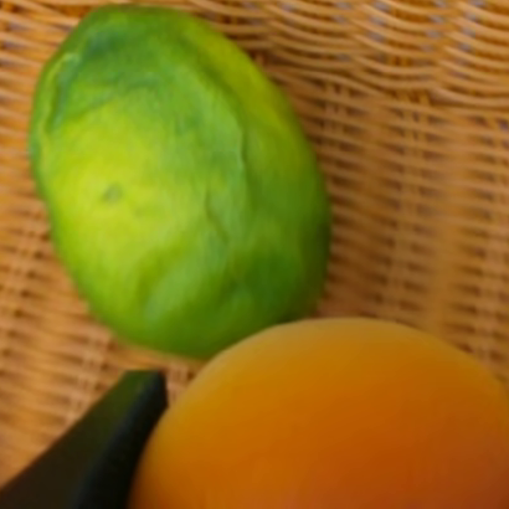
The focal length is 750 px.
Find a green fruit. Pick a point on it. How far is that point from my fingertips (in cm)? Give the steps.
Where the fingertips would meet: pixel (334, 401), depth ≈ 12.0 cm
Green fruit: pixel (174, 179), depth ≈ 16.7 cm
Ahead = object depth − fingertip depth = 16.7 − 12.0 = 4.7 cm
Right of the fingertips ≈ -3.4 cm
Down from the fingertips ≈ -3.7 cm
Total distance = √(ahead² + right² + down²) = √(4.7² + (-3.4)² + (-3.7)²) = 6.9 cm
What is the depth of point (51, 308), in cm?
21.8
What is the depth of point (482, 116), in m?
0.24
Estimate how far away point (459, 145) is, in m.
0.24
